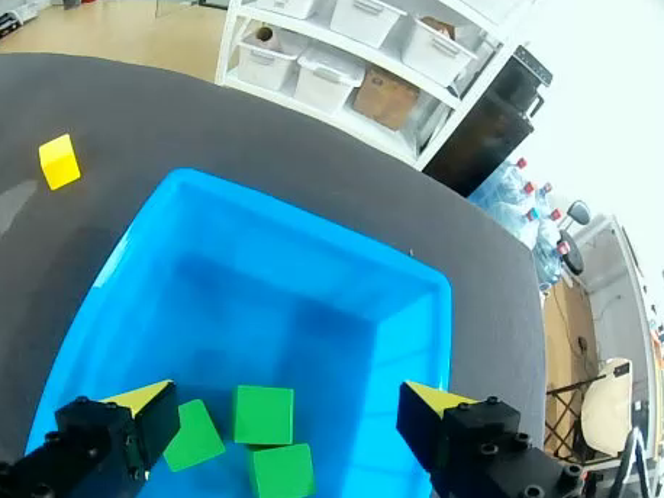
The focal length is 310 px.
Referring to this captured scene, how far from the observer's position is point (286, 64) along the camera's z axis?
1.20 m

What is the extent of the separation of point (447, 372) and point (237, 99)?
1.087ft

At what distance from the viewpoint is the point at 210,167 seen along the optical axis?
0.24 metres

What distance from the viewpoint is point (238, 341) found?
6.96 inches

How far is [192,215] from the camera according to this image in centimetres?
16.1

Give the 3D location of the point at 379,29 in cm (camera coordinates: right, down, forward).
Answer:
(21.6, -90.7, 101.8)

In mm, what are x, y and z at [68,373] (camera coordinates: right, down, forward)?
(-101, 46, 78)

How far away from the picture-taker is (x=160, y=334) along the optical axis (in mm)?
159

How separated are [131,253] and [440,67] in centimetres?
135.0

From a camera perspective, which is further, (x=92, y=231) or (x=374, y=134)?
(x=374, y=134)

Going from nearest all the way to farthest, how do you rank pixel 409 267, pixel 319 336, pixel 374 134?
pixel 409 267 < pixel 319 336 < pixel 374 134

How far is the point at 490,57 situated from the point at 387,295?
1.53 meters

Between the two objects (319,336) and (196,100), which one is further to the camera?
(196,100)

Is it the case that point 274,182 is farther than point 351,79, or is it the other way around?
point 351,79

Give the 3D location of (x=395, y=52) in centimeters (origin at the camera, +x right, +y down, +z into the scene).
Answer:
(30.2, -88.4, 115.7)

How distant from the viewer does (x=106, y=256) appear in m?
0.17

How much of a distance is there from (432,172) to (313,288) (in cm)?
150.3

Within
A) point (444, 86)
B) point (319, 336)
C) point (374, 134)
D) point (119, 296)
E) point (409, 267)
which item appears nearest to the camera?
point (119, 296)

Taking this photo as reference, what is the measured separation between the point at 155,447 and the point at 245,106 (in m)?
0.33

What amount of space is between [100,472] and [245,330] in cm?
14.5

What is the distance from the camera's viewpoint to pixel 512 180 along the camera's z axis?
4.199 ft

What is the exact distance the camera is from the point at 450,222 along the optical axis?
329mm

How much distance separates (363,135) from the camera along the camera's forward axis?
1.39m
